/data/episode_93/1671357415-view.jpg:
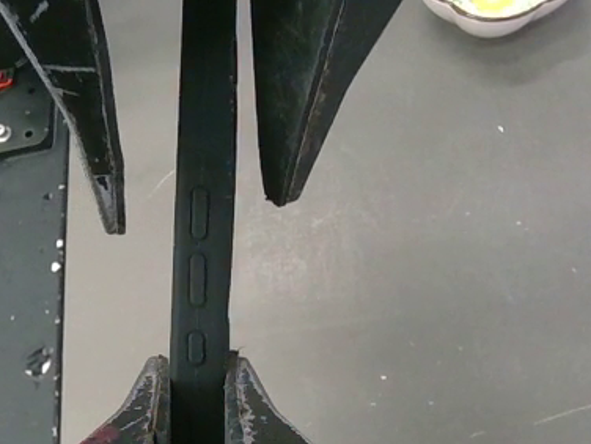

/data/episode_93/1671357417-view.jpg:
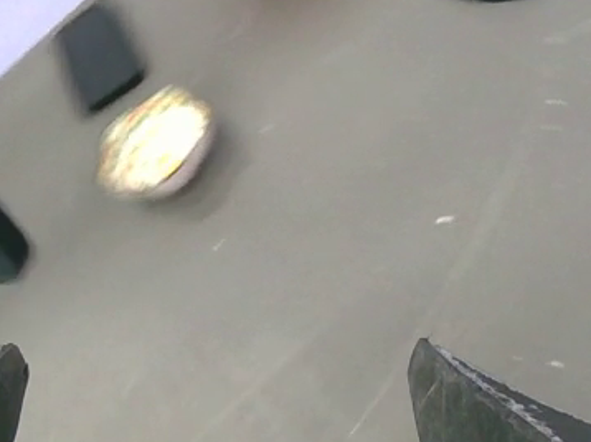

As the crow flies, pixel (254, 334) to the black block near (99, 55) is 36.6 cm.
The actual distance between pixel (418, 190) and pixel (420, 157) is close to 2.7 cm.
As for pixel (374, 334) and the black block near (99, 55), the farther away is the black block near (99, 55).
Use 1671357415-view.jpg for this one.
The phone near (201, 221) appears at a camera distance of 12.8 cm.
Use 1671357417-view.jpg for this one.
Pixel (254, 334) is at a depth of 42.5 cm.
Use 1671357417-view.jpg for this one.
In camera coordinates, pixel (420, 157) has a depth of 45.4 cm.
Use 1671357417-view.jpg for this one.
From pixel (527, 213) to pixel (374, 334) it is 11.7 cm.
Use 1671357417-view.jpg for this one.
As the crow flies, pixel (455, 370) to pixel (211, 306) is 33.6 cm.
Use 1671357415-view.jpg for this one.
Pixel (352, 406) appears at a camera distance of 33.0 cm.
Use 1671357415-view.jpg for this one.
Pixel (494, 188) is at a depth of 37.8 cm.
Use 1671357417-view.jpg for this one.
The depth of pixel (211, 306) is 44.8 cm.
